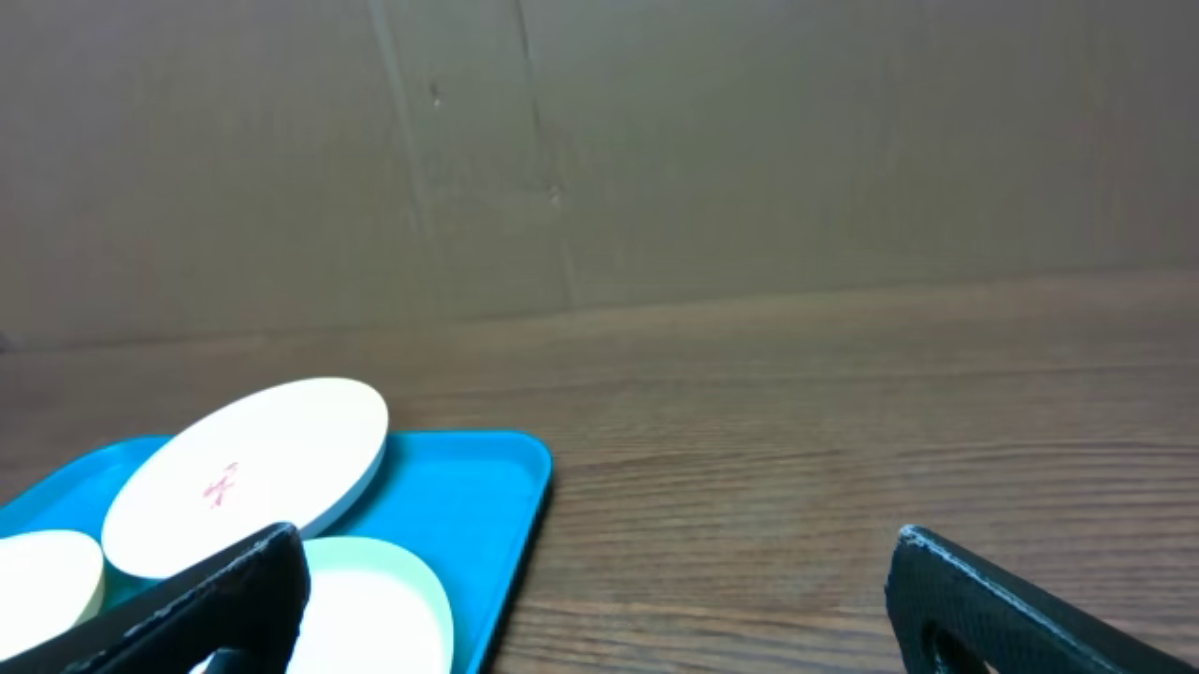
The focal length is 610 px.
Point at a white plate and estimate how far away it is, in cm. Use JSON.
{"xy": [272, 461], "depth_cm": 44.4}
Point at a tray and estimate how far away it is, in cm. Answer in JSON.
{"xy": [452, 502], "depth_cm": 38.8}
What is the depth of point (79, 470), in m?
0.48
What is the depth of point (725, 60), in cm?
51.8
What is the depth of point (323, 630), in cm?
30.8
